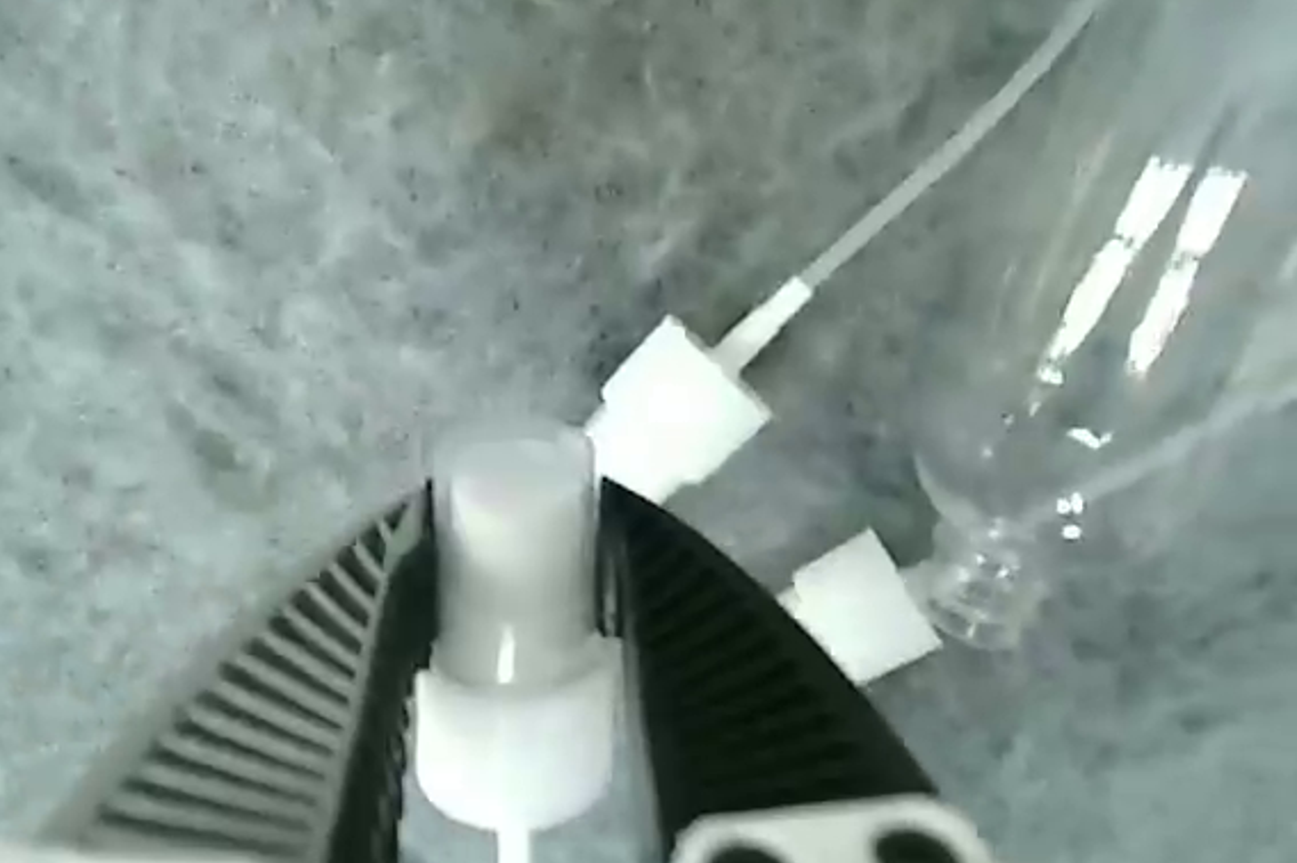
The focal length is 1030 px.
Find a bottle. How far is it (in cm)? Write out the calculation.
Location: (1101, 364)
Opposite edges: (996, 192), (1287, 308)
Span in pixels = √((1287 − 996)² + (308 − 192)²) = 313 px
Real span ≈ 5.2 cm
Depth = focal length × real span ÷ span in pixels = 1030 × 5.2 ÷ 313 = 17.1 cm
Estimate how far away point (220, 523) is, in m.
0.18
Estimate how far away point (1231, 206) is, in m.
0.16
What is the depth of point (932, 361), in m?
0.17
